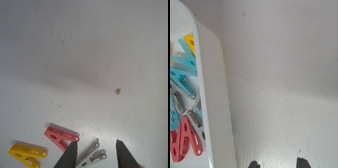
Looking at this photo, what's the depth of the spot at [266, 163]? Answer in a sentence. -> Looking through the camera, the spot at [266, 163] is about 0.190 m away.
depth from camera for the spot at [330, 29]
Answer in a sentence. -> The scene depth at the spot at [330, 29] is 0.165 m.
0.33 m: is the spot at [198, 100] farther than that from the camera? -> no
At what distance from the camera does the spot at [297, 91] appear? Answer in a sentence. -> Judging by eye, the spot at [297, 91] is 0.177 m from the camera.
Tell me the distance from the viewpoint to the spot at [266, 37]. Answer in a sentence. -> The scene depth at the spot at [266, 37] is 0.185 m.
how far between the spot at [330, 29] and the spot at [266, 37]
Reply in plain English. -> Straight-line distance, the spot at [330, 29] to the spot at [266, 37]: 0.077 m.
What distance separates the spot at [227, 163] from the camera? Answer in a sentence. -> The z-distance from the camera to the spot at [227, 163] is 0.173 m.
Please report the distance between the lens and the spot at [296, 40]. Answer in a sentence. -> From where the picture was taken, the spot at [296, 40] is about 0.175 m away.
